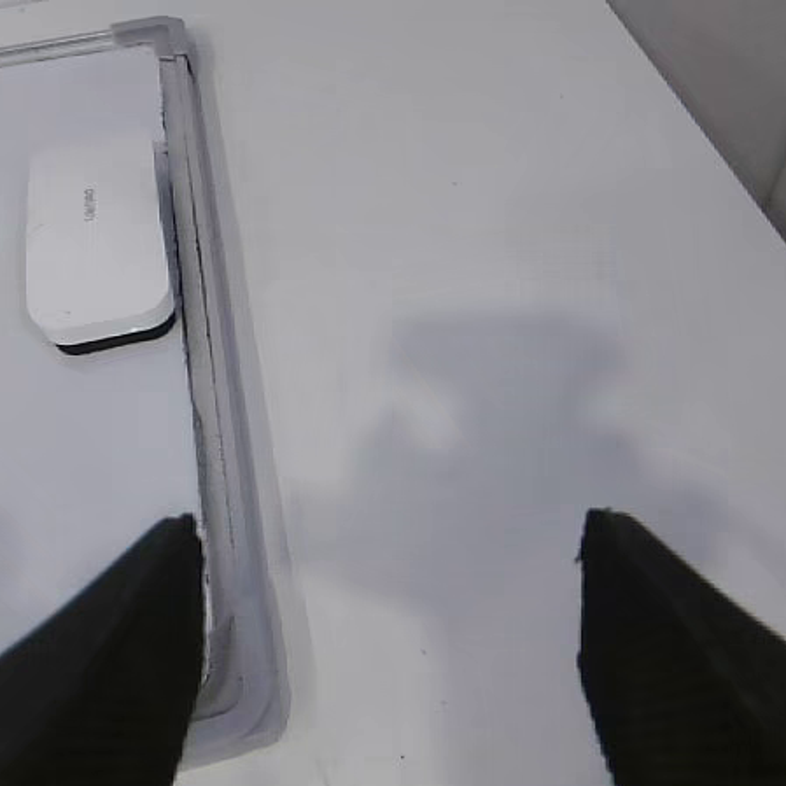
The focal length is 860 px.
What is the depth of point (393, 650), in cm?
31.4
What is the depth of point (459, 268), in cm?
42.6
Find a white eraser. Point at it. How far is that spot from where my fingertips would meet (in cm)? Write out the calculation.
Where the fingertips would meet: pixel (387, 568), depth ≈ 12.1 cm
White eraser: pixel (98, 275), depth ≈ 38.1 cm
Forward = object depth − fingertip depth = 38.1 − 12.1 = 26.0 cm
Right of the fingertips ≈ -13.0 cm
Down from the fingertips ≈ -7.5 cm
Total distance = √(forward² + right² + down²) = √(26.0² + (-13.0)² + (-7.5)²) = 30.0 cm
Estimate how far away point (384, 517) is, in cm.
34.6
